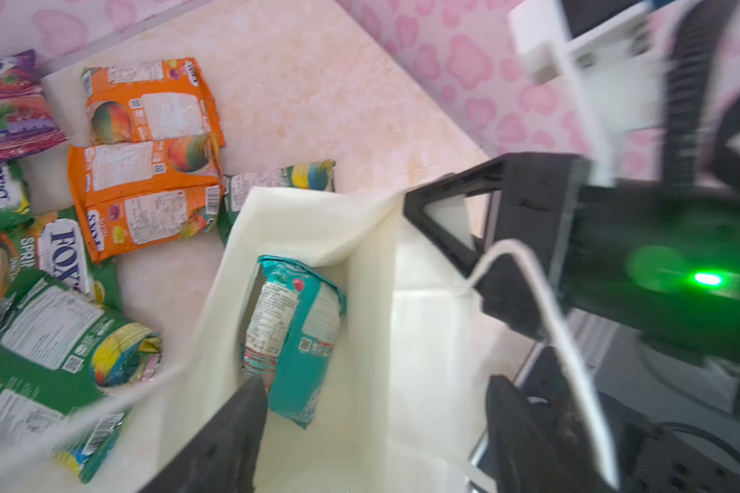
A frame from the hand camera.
> Is a small leftward camera yaw a good way to centre the green packet at (x=60, y=350)?
A. yes B. no
A
> Suppose a hand presses on the camera-view left side of the teal packet at (x=292, y=329) and shoves it sideways; will the teal packet at (x=292, y=329) go toward the gripper or away from the gripper?
A. away from the gripper B. toward the gripper
B
> A robot computes the horizontal offset from the green packet at (x=60, y=350) to the teal packet at (x=292, y=329) in image pixels, with x increasing rightward. Is that offset negative or positive?
A. positive B. negative
A
